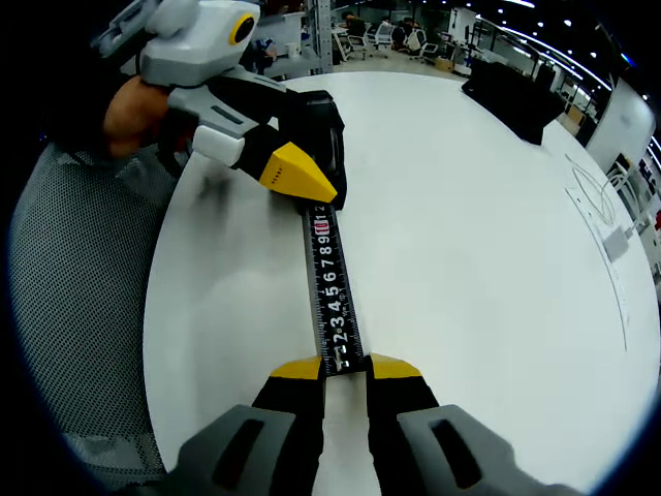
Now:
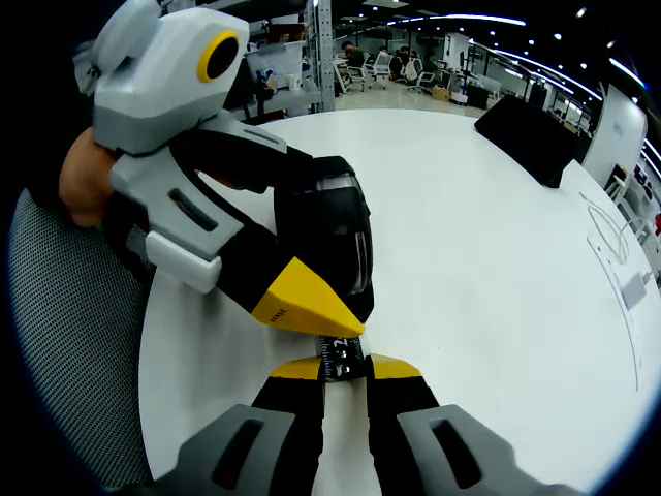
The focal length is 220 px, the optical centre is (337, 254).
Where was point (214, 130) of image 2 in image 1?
[233, 77]
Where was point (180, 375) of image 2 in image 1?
[190, 268]
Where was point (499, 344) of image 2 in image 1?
[463, 240]
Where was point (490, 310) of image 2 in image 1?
[453, 214]
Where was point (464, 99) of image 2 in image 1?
[467, 71]
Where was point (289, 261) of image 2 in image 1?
[287, 143]
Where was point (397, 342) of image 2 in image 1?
[370, 226]
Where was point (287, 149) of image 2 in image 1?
[286, 90]
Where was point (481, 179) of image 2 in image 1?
[458, 127]
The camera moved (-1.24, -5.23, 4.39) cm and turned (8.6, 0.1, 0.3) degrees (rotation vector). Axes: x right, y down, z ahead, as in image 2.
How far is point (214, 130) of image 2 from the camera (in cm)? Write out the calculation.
Same point in image 1: (233, 77)
Lens distortion: too large to triangulate
Estimated depth ≈ 10.0 cm
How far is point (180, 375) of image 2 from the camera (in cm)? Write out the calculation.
Same point in image 1: (190, 268)
Lens distortion: too large to triangulate
Estimated depth ≈ 11.1 cm
